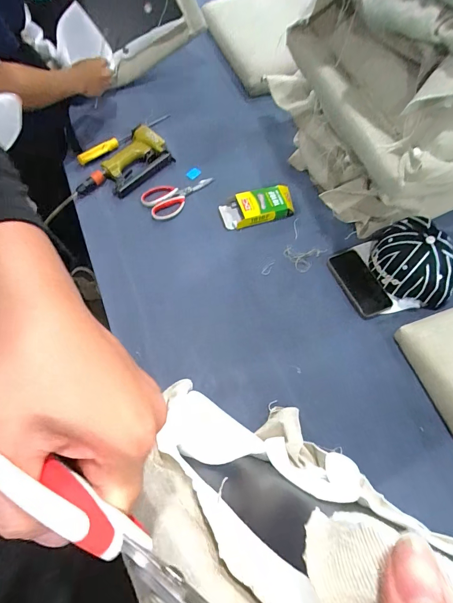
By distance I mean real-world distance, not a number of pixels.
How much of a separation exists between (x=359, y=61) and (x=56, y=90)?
589mm

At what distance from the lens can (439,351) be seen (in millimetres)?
661

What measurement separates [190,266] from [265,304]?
195 millimetres

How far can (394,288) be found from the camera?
2.466 ft

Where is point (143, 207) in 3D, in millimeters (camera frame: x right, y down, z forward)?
(-209, -235, 882)

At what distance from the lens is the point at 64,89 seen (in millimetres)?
723

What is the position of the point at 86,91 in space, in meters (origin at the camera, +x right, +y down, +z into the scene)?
(-0.373, -0.558, 0.933)

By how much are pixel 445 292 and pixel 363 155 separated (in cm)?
33.9

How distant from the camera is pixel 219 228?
84.8 centimetres

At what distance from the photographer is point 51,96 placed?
709 millimetres

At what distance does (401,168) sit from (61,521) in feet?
2.003

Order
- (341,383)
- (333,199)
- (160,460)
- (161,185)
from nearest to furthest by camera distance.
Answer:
(160,460) < (341,383) < (333,199) < (161,185)

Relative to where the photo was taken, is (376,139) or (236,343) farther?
(236,343)

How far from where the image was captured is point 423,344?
674mm

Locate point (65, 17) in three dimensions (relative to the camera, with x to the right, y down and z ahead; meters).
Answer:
(-0.406, -0.718, 0.885)

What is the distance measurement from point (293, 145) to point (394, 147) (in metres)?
0.463

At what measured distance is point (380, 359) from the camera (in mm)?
694

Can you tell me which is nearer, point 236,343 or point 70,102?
point 236,343

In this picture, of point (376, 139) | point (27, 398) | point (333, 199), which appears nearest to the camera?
point (27, 398)

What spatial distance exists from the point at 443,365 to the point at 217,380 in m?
0.422

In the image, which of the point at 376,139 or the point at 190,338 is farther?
the point at 190,338

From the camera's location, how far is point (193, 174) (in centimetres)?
91.2

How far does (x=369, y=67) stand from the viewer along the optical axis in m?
0.609
